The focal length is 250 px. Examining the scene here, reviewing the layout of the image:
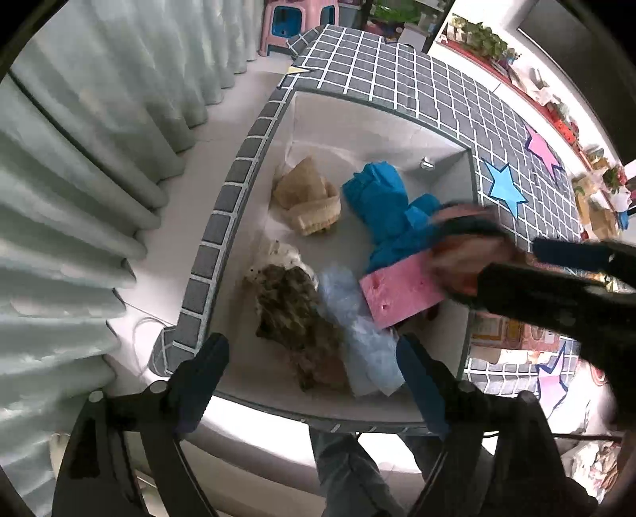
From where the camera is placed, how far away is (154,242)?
2.573 ft

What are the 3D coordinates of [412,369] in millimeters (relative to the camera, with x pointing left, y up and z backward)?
(-42, -42, -91)

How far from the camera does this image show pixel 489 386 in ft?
0.83

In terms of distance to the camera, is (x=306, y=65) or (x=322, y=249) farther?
(x=306, y=65)

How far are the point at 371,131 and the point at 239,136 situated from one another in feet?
2.78

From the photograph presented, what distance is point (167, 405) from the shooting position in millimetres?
62

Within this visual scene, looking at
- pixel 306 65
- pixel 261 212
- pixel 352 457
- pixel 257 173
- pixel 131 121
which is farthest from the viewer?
pixel 131 121

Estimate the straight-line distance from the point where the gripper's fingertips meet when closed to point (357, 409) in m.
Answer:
0.09

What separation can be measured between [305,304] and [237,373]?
92 mm

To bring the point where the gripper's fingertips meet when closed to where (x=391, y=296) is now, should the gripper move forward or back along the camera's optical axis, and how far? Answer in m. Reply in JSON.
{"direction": "forward", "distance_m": 0.063}

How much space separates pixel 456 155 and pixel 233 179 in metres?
0.27

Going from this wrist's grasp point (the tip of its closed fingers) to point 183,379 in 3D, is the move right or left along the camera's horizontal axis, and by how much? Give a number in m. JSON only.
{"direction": "left", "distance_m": 0.047}

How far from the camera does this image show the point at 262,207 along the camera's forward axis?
0.23 m

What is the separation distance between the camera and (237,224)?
0.540ft

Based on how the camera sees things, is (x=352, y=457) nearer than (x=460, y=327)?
No

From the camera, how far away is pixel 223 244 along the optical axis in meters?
0.25

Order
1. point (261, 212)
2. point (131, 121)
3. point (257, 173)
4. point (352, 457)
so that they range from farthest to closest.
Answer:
1. point (131, 121)
2. point (352, 457)
3. point (261, 212)
4. point (257, 173)

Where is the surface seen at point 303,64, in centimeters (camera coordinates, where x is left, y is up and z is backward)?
(1.5, 37.0, -32.0)

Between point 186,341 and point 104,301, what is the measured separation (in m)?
0.70

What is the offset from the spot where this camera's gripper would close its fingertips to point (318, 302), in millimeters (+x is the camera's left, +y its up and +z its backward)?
(-6, 8, -80)

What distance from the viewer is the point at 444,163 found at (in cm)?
24.5

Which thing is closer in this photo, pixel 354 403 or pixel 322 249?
pixel 354 403

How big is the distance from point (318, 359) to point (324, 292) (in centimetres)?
5.7

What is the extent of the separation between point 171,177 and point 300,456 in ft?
3.88

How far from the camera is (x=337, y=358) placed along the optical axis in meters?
0.20

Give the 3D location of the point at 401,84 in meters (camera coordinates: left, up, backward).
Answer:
(-0.166, 0.348, -0.334)

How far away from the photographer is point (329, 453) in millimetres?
410
